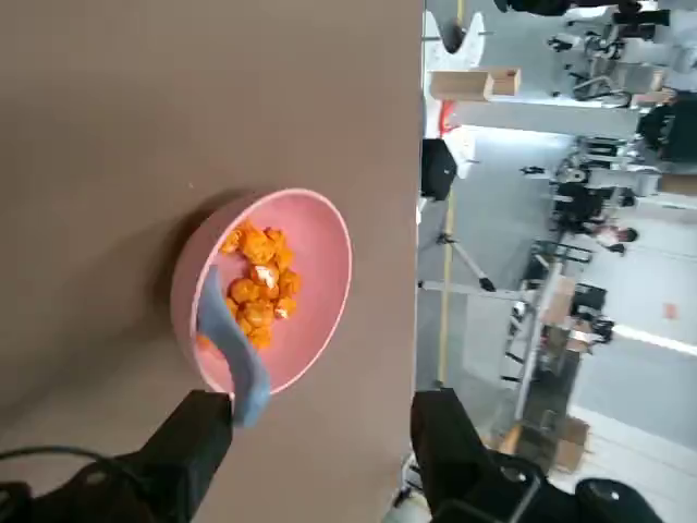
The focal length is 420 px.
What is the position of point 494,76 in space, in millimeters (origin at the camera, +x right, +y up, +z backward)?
(678, 897, -1984)

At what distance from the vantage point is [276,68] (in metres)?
0.280

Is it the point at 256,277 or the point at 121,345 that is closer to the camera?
the point at 121,345

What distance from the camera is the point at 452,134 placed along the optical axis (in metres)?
2.193

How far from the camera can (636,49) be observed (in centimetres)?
159.4

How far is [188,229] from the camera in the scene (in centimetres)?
25.6

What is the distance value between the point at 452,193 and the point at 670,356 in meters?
4.523

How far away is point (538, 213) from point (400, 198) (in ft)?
17.863

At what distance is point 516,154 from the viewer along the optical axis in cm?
381.2

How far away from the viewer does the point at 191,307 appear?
207 millimetres

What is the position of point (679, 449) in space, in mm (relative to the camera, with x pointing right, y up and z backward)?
(3387, -1900, -4331)

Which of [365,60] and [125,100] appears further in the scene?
[365,60]

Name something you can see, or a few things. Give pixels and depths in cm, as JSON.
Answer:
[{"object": "blue spoon", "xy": [230, 347], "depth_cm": 21.4}, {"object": "pink bowl", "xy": [316, 260], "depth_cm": 31.4}]

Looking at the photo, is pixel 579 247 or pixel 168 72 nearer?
pixel 168 72

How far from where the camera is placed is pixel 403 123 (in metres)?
0.443

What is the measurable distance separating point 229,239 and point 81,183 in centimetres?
8.4

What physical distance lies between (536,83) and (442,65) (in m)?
2.340

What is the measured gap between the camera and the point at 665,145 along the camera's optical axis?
1562 millimetres
